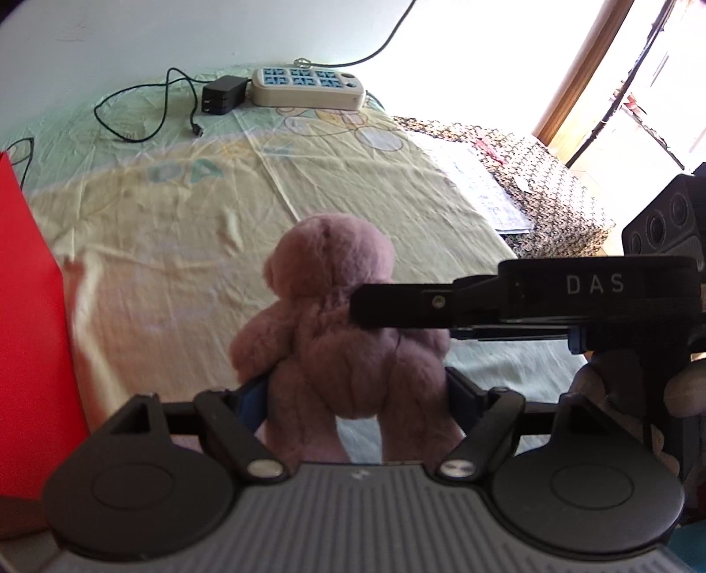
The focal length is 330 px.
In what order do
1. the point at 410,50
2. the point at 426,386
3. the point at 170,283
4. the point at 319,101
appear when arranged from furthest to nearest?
1. the point at 410,50
2. the point at 319,101
3. the point at 170,283
4. the point at 426,386

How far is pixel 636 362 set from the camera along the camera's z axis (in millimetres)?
95

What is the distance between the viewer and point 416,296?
11.8cm

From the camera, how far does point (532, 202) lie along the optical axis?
0.697m

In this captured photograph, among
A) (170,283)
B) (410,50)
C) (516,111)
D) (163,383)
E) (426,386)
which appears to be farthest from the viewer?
(516,111)

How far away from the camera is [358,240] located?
134 mm

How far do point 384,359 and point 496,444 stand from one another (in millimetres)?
57

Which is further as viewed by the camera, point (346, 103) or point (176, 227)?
point (346, 103)

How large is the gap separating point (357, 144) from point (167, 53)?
390 mm

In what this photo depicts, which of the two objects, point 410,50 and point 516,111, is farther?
point 516,111

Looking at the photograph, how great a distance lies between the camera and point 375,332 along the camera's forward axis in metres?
0.121

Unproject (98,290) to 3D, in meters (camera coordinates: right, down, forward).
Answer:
(-0.206, -0.002, 0.193)

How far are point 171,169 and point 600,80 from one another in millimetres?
1408

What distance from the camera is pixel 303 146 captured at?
1.160 feet

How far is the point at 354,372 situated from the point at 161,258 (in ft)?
0.657

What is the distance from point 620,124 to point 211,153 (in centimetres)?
167.4

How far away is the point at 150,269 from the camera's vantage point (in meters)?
0.217

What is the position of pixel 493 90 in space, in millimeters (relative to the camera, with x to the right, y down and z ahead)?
(388, -606, 788)

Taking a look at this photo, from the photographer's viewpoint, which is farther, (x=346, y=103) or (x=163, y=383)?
(x=346, y=103)

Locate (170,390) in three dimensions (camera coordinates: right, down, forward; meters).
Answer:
(-0.122, 0.062, 0.176)

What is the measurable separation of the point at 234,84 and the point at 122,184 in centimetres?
20.7

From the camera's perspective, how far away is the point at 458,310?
11.2 cm

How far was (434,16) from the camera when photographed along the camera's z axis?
20.49 inches
